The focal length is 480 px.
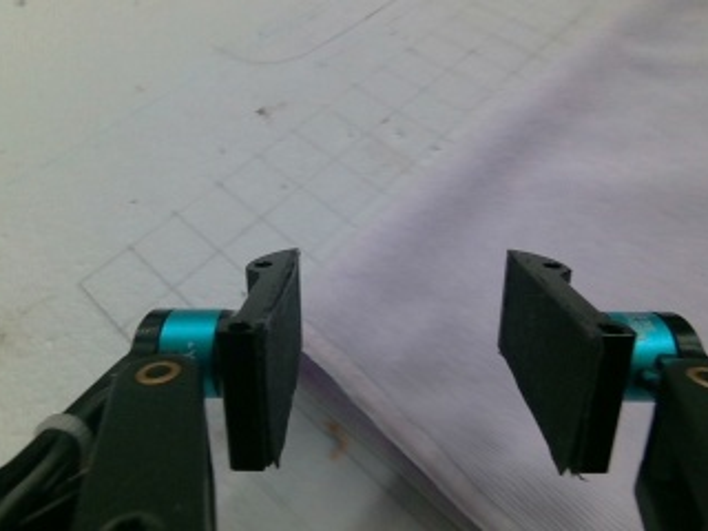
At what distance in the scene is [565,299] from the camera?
8.1cm

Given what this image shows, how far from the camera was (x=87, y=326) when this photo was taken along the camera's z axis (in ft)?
0.488

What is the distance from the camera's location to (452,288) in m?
0.161

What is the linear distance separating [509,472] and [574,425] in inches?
2.49

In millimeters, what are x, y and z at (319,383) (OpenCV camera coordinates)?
(-10, 35, 141)

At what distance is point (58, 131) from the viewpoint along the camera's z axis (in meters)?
0.196

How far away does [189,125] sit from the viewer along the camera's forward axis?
200 mm

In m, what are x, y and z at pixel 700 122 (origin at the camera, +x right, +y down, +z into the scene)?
(0.155, -0.064, 0.213)

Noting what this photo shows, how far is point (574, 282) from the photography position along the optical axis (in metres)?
0.164

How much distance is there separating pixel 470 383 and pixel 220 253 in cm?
9.2

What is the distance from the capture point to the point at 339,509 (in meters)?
0.123

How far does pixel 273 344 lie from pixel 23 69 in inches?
8.72

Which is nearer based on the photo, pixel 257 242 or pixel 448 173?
pixel 257 242

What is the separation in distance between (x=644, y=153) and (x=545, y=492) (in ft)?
0.489

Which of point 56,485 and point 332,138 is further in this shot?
point 332,138

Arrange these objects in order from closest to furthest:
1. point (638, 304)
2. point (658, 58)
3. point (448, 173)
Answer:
point (638, 304) < point (448, 173) < point (658, 58)

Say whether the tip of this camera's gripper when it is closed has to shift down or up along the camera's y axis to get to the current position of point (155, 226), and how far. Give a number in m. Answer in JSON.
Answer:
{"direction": "up", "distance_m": 0.021}

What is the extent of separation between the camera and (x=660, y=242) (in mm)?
175

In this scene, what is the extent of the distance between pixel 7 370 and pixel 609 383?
15.7 centimetres

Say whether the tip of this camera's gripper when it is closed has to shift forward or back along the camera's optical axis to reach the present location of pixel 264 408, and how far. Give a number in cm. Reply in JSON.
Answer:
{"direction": "back", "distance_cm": 3.9}

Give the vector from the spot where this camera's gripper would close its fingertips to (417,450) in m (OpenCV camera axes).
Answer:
(0.007, 0.043, 0.018)

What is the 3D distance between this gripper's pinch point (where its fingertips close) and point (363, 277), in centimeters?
4.9

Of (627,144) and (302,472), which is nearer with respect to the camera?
(302,472)

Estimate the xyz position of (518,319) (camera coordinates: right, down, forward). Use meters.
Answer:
(0.033, 0.011, 0.096)

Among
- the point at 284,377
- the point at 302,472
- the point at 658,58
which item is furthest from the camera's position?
the point at 658,58

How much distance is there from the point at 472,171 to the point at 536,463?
11.0 cm

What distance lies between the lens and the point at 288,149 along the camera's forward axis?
19.4 centimetres
